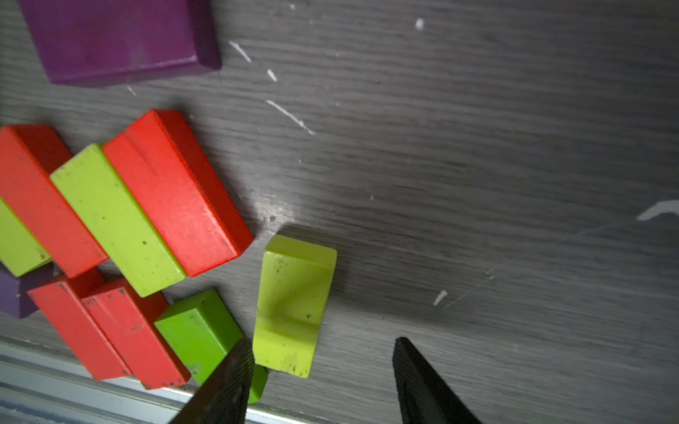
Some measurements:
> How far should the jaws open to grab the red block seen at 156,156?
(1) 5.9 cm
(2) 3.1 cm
2
